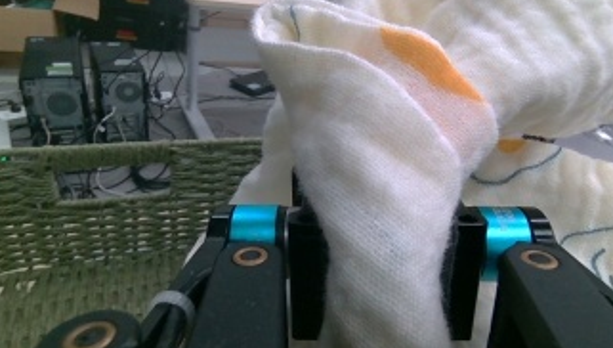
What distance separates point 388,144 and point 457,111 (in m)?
0.018

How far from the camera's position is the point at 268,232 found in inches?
3.31

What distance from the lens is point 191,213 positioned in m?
0.367

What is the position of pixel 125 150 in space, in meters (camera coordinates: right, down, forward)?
(-0.133, -0.018, 0.313)

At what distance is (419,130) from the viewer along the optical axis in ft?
0.249

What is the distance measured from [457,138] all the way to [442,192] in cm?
1.3

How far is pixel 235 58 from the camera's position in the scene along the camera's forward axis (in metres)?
1.904

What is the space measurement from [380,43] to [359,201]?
3.5cm

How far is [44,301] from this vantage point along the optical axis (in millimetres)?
324

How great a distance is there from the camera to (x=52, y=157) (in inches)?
11.67

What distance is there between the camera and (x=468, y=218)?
0.274 feet

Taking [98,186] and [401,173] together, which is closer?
[401,173]

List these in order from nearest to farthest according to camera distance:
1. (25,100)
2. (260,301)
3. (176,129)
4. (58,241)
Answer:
(260,301) → (58,241) → (25,100) → (176,129)

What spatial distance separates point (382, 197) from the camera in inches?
2.89

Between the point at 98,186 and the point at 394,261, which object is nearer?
the point at 394,261

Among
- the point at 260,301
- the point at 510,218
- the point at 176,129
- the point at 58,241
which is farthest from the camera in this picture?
the point at 176,129

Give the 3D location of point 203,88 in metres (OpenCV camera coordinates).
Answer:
(-0.557, -0.463, 2.286)

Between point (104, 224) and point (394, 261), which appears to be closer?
point (394, 261)

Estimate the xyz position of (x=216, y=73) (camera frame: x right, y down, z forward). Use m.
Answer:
(-0.527, -0.595, 2.484)

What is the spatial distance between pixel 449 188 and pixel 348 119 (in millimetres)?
23

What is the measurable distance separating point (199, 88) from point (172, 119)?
1.328 ft

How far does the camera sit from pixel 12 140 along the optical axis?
1.380m

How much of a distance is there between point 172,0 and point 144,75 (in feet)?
3.846
